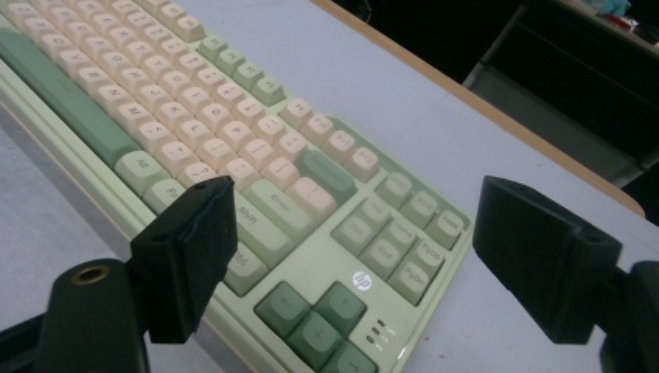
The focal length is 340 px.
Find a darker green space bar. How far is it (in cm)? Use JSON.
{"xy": [95, 128], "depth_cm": 17.4}
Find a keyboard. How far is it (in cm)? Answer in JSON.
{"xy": [154, 111], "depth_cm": 19.9}
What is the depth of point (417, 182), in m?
0.230
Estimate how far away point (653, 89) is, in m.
1.229
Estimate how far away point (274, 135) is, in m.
0.208
